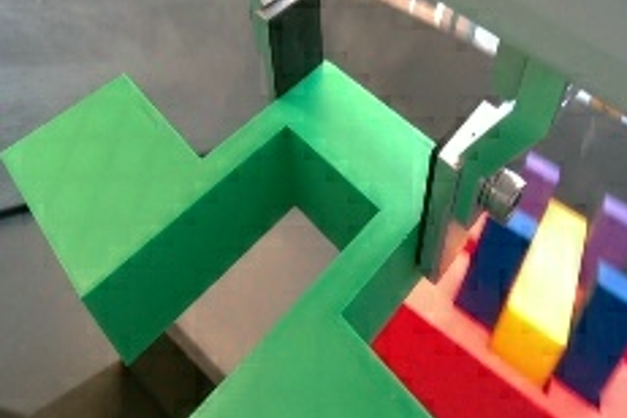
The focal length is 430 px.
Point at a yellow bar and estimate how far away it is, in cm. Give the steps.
Pixel: (533, 332)
Endpoints: (517, 281), (570, 303)
Apparent size = sqrt((570 - 517)^2 + (303 - 281)^2) = 57 px
Real size: about 3.6 cm
Depth = focal length * real size / apparent size = 430 * 3.6 / 57 = 27.2 cm
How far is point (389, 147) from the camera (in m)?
0.128
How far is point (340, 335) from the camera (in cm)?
10.0
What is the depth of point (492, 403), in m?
0.266
